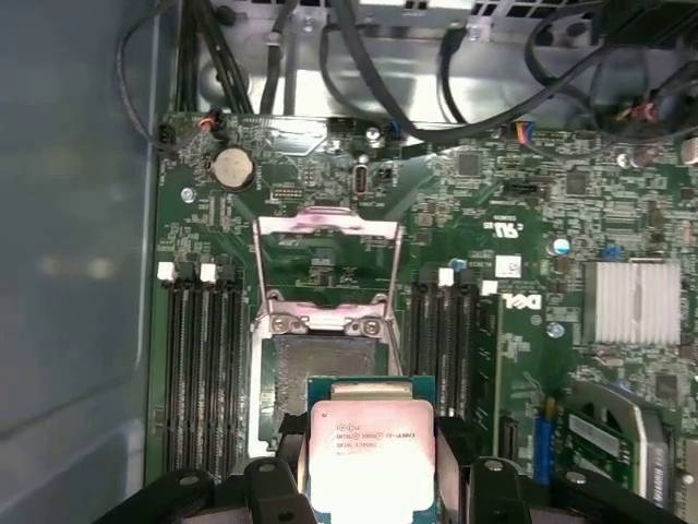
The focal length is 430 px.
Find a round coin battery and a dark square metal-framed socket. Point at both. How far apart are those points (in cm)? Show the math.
Round coin battery: at (231, 166), depth ≈ 22.3 cm
Dark square metal-framed socket: at (311, 356), depth ≈ 22.3 cm
Difference in the image plane ≈ 10.6 cm
Depth difference = 22.3 - 22.3 = 0.0 cm
Total distance = sqrt(difference in the image plane^2 + depth difference^2) = sqrt(10.6^2 + 0.0^2) = 10.6 cm
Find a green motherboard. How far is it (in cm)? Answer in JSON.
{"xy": [513, 251], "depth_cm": 23.1}
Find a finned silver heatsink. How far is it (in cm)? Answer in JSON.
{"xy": [638, 302], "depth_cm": 22.2}
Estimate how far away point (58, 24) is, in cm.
14.8
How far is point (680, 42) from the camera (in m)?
0.187
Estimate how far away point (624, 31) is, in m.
0.177
